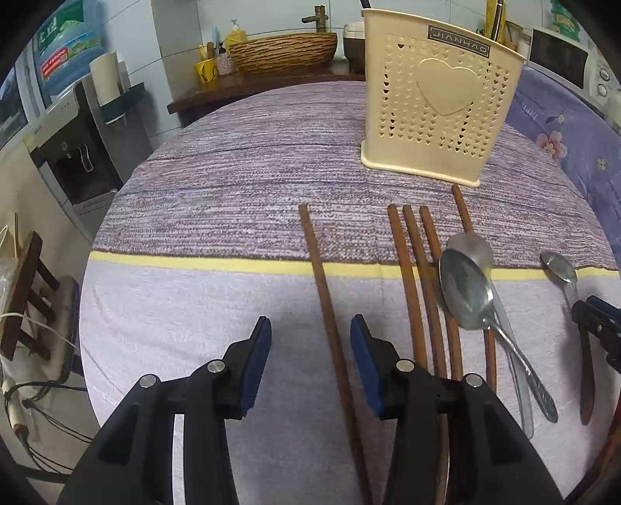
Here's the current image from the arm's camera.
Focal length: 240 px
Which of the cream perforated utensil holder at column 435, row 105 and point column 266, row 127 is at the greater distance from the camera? Point column 266, row 127.
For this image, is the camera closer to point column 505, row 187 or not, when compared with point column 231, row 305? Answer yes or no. no
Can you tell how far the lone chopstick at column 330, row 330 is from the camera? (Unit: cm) 13.0 centimeters, roughly.
